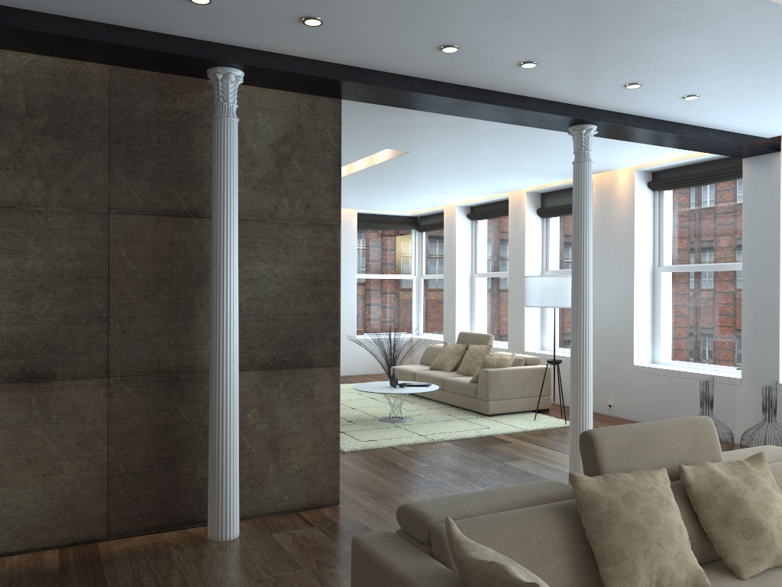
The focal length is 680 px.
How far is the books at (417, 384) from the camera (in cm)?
815.8
